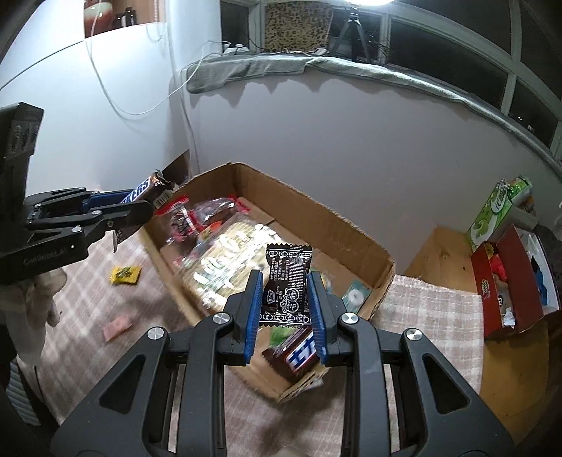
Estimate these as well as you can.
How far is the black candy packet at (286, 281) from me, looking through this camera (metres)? Depth: 0.118 metres.
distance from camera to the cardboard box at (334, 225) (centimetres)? Its depth is about 23.0 centimetres.
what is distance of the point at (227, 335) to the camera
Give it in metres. About 0.071 metres.
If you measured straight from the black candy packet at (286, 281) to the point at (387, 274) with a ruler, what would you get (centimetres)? Straight line: 12.4 centimetres.
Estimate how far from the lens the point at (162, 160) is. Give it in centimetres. 64.8 centimetres from the camera.
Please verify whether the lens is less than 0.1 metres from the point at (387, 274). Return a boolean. false
